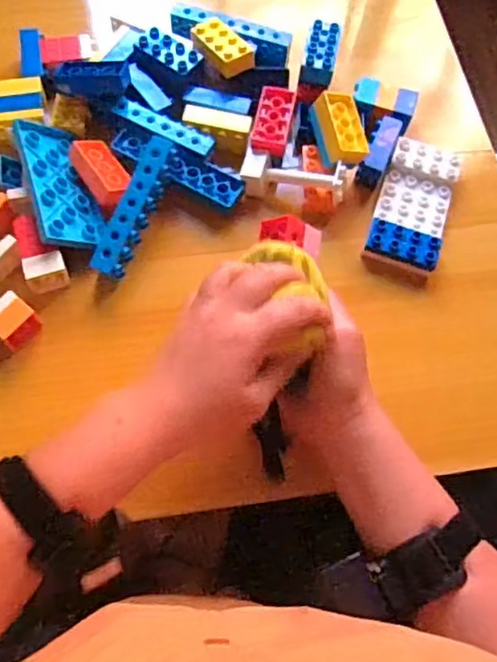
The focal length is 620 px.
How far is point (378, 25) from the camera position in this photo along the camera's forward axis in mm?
1473

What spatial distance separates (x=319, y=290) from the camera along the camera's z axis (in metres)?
0.442

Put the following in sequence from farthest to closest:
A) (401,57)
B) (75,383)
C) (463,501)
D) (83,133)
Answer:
(401,57) > (463,501) > (83,133) > (75,383)

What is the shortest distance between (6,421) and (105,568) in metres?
0.162

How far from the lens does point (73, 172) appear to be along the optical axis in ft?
1.811

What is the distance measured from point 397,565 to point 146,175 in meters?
0.352

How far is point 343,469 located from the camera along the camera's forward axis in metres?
0.443

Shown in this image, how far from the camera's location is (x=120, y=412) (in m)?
0.372

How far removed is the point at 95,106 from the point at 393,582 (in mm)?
466

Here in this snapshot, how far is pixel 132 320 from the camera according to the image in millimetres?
535

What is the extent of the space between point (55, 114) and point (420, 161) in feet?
1.151

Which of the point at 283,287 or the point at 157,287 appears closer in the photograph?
the point at 283,287

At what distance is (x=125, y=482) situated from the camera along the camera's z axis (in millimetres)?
368

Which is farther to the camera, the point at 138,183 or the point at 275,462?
the point at 138,183

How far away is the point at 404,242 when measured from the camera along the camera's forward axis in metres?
0.541

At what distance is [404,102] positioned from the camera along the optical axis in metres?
0.585

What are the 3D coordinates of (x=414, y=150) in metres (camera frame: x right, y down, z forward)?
(0.158, -0.172, 0.581)

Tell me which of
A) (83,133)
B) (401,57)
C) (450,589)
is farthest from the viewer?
(401,57)

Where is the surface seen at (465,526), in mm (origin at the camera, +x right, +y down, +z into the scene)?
(243, 218, 724)

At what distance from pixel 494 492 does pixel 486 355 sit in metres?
0.243

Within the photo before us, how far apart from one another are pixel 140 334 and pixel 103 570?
0.201 metres

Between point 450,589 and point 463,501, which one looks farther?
point 463,501

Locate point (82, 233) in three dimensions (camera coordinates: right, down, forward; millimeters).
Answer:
(-145, -85, 530)
